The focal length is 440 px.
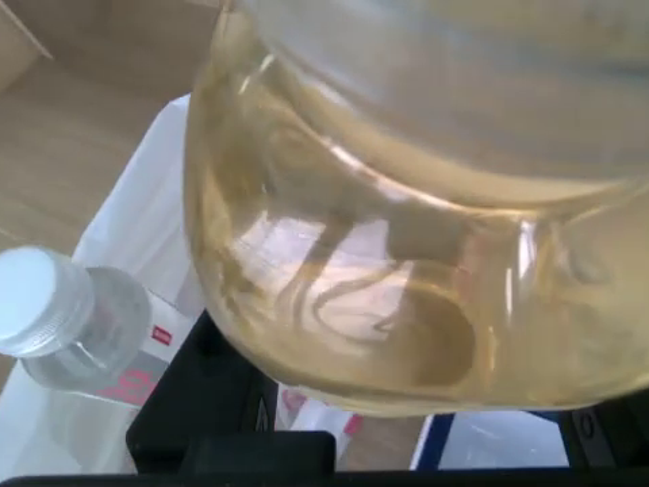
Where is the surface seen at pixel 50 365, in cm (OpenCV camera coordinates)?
(-10.3, 4.6, 17.3)

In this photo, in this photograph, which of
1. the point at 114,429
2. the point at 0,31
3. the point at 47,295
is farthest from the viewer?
the point at 0,31

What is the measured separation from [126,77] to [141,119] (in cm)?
7.6

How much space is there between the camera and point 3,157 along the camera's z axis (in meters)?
0.47

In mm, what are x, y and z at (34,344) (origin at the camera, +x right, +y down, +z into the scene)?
(-102, 36, 162)

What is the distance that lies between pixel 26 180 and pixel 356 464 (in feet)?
1.36

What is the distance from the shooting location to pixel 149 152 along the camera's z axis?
0.977ft

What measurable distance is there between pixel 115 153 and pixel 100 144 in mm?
25

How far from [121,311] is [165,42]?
440 mm

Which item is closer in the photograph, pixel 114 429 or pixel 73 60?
pixel 114 429

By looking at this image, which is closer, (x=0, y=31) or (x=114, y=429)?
(x=114, y=429)

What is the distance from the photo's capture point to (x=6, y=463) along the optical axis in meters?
0.24

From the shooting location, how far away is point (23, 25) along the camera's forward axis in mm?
505

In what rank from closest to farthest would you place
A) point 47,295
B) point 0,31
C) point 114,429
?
point 47,295 → point 114,429 → point 0,31

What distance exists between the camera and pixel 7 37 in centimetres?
50.7

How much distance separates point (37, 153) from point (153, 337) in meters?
0.36

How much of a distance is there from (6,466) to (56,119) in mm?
377

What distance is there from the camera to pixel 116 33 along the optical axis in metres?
0.55

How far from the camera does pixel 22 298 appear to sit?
157 mm

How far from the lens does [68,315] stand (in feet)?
0.55

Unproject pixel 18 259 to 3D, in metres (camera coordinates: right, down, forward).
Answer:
(-0.108, 0.005, 0.162)

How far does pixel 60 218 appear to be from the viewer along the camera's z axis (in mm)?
421

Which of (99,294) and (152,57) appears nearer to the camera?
(99,294)
